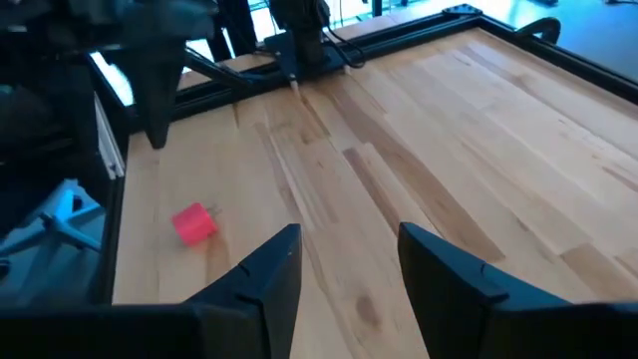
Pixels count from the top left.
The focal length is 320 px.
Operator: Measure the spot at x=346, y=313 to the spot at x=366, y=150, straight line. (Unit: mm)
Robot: 235 mm
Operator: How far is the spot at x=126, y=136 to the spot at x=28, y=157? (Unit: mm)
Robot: 161 mm
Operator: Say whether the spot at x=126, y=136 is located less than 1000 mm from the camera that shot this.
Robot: yes
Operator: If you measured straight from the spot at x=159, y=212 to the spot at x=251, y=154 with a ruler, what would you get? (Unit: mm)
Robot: 153 mm
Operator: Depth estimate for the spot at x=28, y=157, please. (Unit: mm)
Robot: 543 mm
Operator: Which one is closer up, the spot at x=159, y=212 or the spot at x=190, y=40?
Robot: the spot at x=190, y=40
